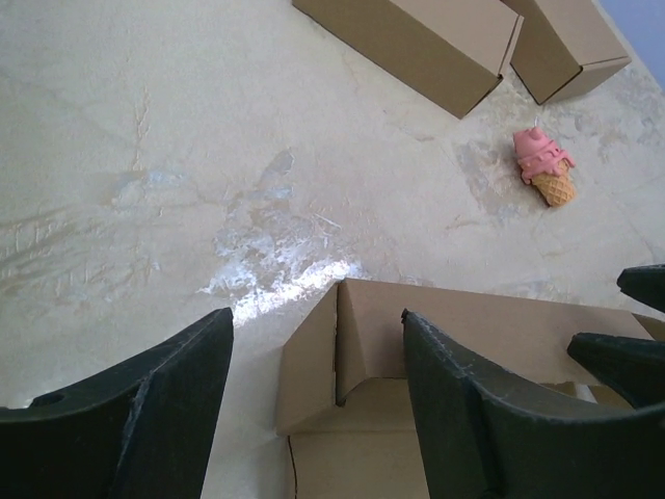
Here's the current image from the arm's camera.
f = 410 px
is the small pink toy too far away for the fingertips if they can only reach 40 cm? No.
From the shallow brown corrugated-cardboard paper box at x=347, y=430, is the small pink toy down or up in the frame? up
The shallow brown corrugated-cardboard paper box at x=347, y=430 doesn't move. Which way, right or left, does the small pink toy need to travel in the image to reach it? left
